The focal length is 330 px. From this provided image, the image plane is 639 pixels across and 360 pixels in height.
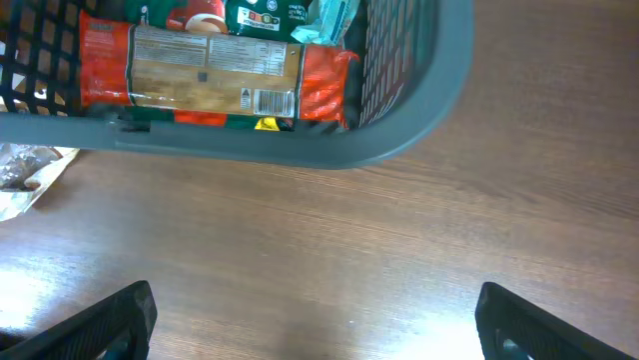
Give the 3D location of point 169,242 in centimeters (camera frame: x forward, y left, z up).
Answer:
(44.1, 20.1, -8.7)

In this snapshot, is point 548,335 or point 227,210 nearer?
point 548,335

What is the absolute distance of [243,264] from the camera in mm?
432

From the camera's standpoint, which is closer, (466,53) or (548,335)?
(548,335)

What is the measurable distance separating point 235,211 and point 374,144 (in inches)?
12.63

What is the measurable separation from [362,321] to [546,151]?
1.068 feet

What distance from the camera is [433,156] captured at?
0.428 m

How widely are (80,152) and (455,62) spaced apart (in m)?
0.506

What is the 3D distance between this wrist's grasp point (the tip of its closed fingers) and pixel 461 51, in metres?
0.135

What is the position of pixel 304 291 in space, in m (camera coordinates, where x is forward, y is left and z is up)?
(0.424, 0.016, -0.147)

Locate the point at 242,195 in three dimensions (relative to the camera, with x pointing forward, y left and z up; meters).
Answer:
(0.440, 0.101, -0.023)

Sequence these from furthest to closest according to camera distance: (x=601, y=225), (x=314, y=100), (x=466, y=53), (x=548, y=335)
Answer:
1. (x=601, y=225)
2. (x=314, y=100)
3. (x=466, y=53)
4. (x=548, y=335)

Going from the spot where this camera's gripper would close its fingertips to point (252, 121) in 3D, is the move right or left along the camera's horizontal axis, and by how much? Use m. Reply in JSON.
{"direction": "left", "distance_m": 0.073}

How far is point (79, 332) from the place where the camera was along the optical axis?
66 millimetres

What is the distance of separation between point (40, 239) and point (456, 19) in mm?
570

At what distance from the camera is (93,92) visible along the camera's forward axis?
345mm

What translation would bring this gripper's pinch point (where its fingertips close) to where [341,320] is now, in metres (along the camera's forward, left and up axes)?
(0.323, -0.033, -0.148)

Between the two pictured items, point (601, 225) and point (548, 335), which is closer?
point (548, 335)

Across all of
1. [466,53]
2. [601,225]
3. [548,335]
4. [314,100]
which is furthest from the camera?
[601,225]

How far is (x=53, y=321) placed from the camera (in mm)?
442

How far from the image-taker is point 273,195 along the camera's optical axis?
1.435 feet

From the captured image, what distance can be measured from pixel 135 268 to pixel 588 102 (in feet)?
2.120

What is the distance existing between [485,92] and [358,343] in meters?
0.370

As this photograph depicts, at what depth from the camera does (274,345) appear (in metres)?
0.421

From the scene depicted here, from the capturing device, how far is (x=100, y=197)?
0.453 meters

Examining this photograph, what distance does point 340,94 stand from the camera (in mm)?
350

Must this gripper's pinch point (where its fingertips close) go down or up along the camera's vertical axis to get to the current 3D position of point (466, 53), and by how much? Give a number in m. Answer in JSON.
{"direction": "up", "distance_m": 0.096}
